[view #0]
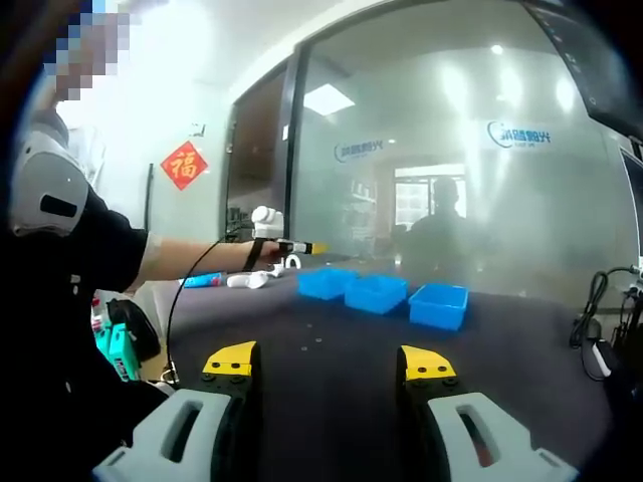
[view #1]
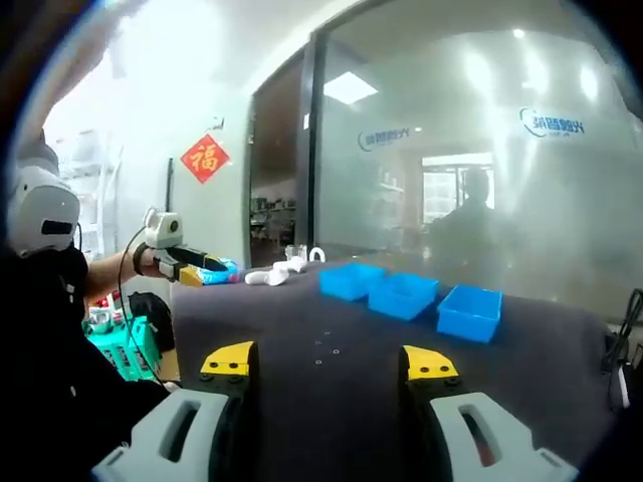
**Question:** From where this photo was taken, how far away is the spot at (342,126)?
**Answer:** 34.4 inches.

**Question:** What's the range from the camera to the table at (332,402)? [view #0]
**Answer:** 7.4 inches.

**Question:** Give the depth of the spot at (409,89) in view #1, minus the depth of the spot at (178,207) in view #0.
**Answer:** -31.3 inches.

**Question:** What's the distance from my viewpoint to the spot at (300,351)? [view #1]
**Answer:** 11.7 inches.

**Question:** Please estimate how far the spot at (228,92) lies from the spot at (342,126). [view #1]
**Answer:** 57.1 inches.

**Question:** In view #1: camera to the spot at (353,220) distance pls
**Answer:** 35.2 inches.

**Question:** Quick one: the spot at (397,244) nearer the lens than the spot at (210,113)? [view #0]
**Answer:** Yes.

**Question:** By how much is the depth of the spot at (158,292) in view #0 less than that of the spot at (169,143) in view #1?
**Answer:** 29.5 inches.

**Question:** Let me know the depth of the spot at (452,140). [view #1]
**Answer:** 21.3 inches.

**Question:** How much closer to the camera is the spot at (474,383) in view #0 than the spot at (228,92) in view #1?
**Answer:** 48.6 inches.

